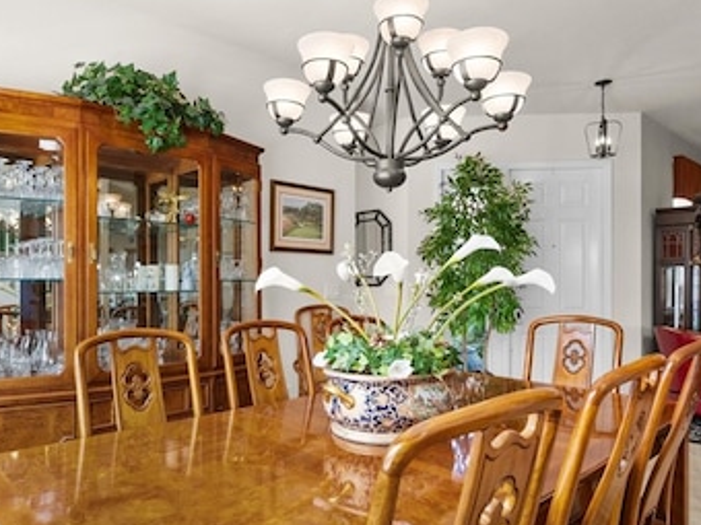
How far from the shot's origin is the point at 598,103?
505 centimetres

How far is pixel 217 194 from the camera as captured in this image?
3.02 meters

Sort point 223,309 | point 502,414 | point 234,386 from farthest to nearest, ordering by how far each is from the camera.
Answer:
1. point 223,309
2. point 234,386
3. point 502,414

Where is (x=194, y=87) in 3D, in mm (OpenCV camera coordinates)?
(-948, -1045, 3422)

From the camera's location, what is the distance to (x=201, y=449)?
147 cm

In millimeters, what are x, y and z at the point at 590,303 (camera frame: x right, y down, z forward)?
(2088, 377, 5307)

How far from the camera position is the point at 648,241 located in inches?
212

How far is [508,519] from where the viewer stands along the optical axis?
0.89m

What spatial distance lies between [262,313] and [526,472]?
112 inches

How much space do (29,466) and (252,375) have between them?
3.17 ft

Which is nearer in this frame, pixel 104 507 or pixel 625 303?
pixel 104 507

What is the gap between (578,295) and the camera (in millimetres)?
5328

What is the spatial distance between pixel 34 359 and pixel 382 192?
3340 mm

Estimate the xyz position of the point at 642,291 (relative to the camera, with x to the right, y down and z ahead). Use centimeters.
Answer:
(252, 27, 530)

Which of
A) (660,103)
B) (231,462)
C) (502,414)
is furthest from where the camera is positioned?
(660,103)

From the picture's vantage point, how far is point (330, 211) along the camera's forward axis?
426cm

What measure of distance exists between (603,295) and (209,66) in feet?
12.5

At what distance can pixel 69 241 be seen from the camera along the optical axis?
2.42 metres

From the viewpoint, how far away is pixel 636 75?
4.42 m

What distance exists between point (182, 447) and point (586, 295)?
4.59 m

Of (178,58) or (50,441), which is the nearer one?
(50,441)

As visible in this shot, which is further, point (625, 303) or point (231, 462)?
point (625, 303)

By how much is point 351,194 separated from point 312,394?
8.17ft
